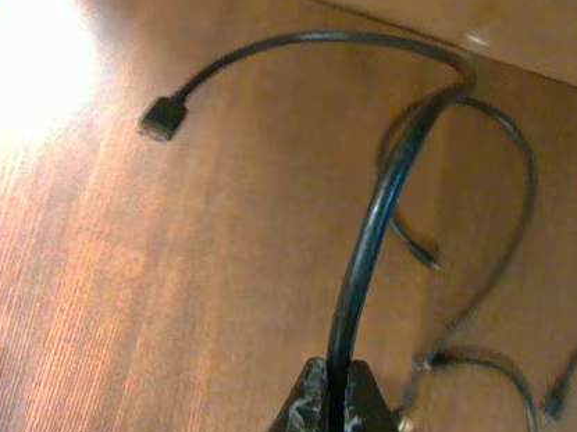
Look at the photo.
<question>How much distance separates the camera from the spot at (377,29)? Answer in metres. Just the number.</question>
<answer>0.423</answer>
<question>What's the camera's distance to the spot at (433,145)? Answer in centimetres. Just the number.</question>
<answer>41.5</answer>
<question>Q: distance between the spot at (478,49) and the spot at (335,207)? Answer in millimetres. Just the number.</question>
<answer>219</answer>
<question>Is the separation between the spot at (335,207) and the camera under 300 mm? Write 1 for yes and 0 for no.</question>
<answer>0</answer>
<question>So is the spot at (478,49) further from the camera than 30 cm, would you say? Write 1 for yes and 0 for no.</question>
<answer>1</answer>
